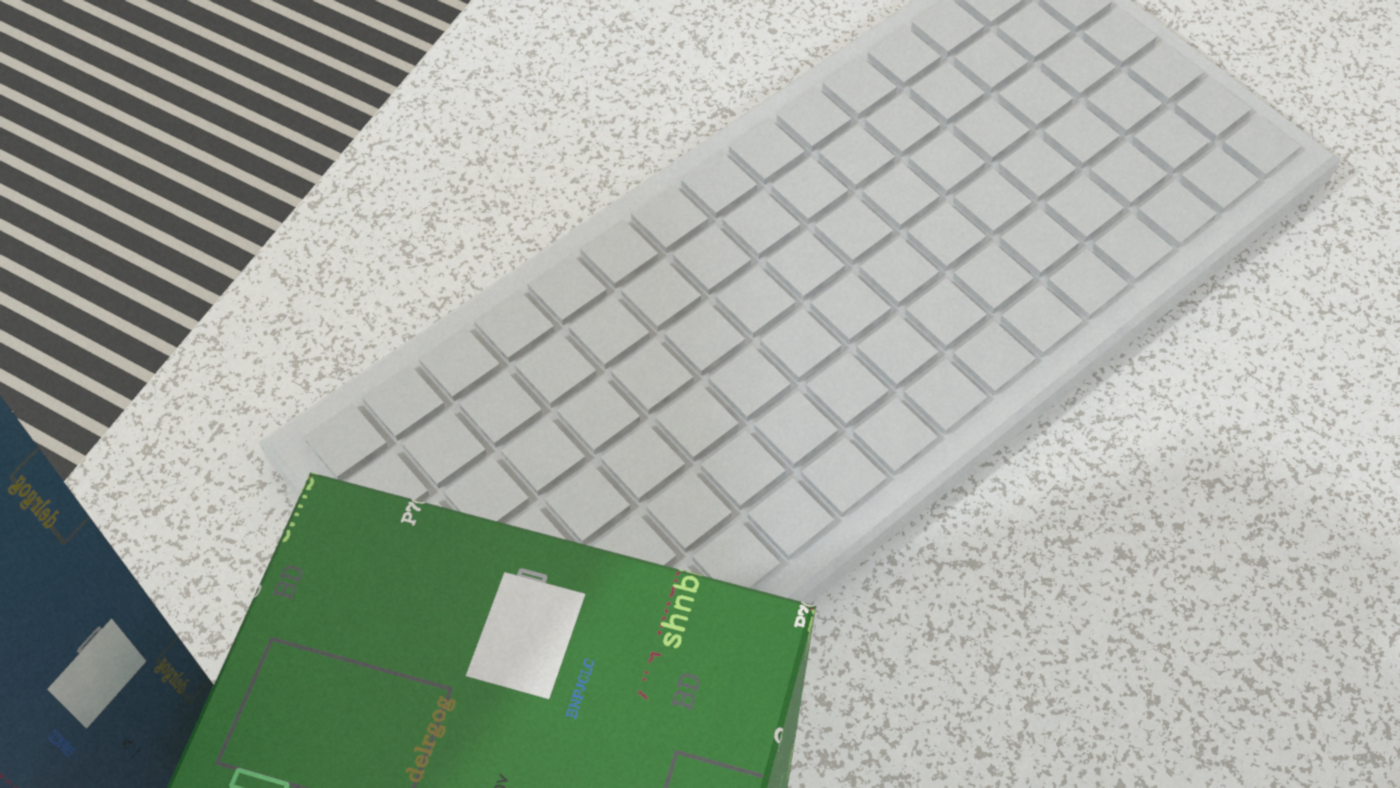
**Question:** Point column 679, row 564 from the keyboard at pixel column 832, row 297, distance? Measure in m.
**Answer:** 0.092

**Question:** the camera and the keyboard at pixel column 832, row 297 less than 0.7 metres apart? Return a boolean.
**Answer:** True

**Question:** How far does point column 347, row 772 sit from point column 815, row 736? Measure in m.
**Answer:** 0.230

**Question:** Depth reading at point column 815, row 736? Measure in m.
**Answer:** 0.421

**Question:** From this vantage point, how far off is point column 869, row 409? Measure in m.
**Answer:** 0.453

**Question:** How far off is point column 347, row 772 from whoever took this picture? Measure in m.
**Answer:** 0.208

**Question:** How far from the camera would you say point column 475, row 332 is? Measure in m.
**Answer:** 0.465

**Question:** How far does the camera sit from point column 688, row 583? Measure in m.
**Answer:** 0.220

